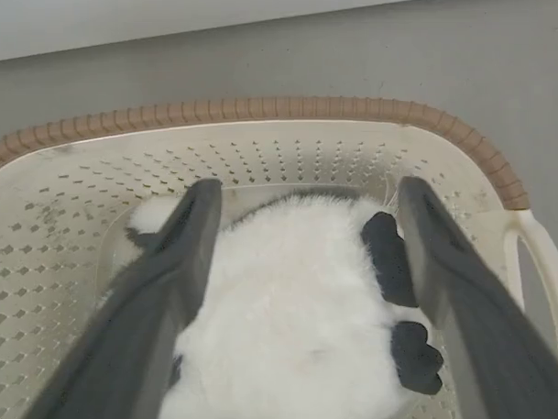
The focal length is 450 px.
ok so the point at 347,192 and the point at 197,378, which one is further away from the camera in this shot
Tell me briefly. It would be the point at 347,192.
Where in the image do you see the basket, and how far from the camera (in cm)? 213,113, 22.3 centimeters
